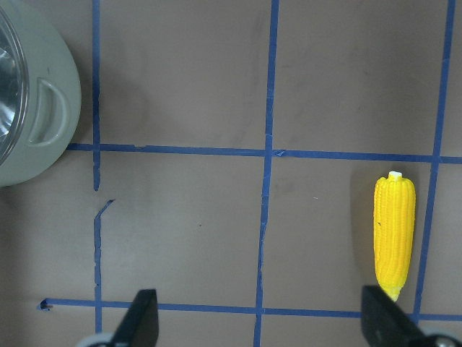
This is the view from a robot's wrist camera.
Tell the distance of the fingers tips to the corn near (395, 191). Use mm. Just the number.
338
